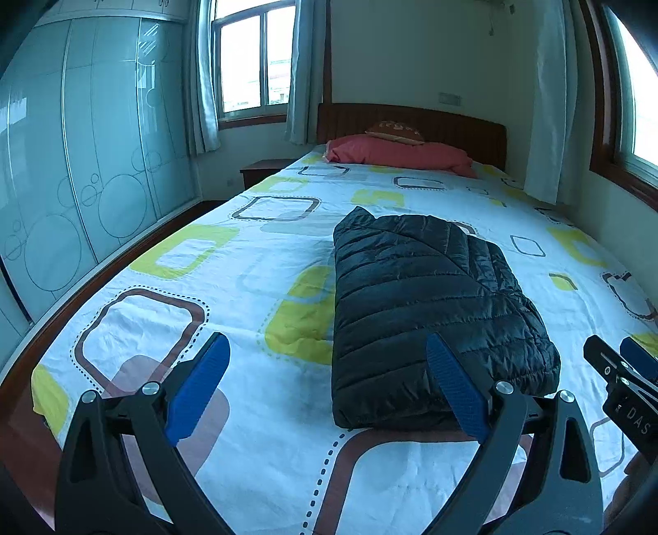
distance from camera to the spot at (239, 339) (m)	0.32
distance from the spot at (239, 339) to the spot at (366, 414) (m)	0.20
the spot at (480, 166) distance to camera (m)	1.41
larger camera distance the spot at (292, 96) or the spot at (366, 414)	spot at (292, 96)
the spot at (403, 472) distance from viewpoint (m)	0.17
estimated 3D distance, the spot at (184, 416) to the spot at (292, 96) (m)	1.96
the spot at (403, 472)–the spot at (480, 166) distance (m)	1.80
